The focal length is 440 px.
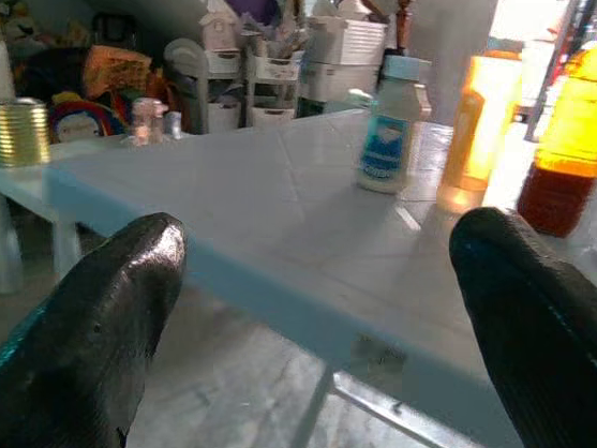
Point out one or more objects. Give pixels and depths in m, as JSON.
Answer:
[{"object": "white bottle", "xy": [384, 125], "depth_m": 0.436}]

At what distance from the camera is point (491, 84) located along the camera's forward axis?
0.398m

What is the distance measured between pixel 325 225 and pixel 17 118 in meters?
1.152

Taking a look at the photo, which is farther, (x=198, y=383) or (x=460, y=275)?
(x=198, y=383)

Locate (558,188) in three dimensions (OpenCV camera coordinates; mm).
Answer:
(238, -33, 407)

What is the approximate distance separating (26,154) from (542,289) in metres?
1.400

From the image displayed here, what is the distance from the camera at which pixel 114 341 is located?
0.065m

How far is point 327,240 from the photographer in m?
0.341

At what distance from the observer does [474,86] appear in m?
0.409

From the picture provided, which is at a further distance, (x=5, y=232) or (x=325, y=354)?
(x=5, y=232)

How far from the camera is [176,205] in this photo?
367 mm

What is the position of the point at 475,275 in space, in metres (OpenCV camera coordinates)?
(0.036, 0.011, 0.092)

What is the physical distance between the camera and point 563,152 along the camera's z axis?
0.400m

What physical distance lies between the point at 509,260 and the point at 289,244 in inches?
9.88

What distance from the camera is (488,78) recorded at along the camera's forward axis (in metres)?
0.399

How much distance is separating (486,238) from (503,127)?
14.57 inches

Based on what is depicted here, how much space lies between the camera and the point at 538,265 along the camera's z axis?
0.253 ft

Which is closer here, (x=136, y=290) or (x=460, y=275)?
(x=136, y=290)
